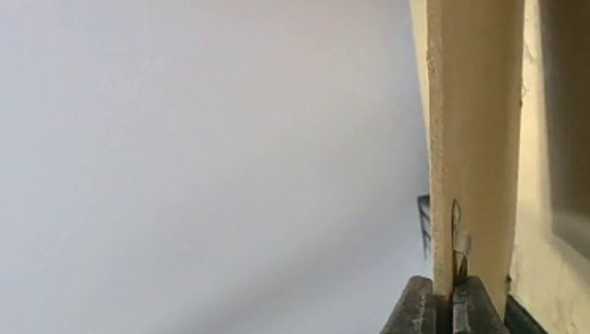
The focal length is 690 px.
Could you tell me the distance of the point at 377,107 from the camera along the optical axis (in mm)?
860

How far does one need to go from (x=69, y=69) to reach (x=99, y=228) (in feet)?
0.602

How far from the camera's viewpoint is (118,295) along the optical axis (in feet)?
2.927

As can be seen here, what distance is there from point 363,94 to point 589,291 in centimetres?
42.9

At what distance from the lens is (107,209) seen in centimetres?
85.6

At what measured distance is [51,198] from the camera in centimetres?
84.3

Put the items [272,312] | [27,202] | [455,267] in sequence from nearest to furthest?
[455,267], [27,202], [272,312]

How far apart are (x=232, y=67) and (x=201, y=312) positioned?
12.40 inches

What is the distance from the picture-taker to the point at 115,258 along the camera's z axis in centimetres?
87.6

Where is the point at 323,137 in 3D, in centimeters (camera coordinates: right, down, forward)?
(3.8, -3.5, 86.4)

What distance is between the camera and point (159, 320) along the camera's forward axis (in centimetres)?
91.1

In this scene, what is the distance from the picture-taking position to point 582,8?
16.40 inches

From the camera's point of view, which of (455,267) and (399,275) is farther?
(399,275)

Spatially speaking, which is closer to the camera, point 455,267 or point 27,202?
point 455,267

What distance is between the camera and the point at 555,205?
1.690 ft

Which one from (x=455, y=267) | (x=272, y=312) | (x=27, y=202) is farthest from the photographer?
(x=272, y=312)

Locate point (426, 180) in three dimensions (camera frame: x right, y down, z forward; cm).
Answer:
(17.5, 1.8, 90.2)

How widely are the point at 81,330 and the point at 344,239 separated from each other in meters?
0.334

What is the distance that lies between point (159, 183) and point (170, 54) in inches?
5.92

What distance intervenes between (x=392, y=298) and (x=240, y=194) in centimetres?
26.1

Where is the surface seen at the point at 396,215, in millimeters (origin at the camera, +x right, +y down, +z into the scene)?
(136, 64, 915)

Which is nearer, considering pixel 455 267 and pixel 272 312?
pixel 455 267

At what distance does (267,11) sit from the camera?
0.807 metres
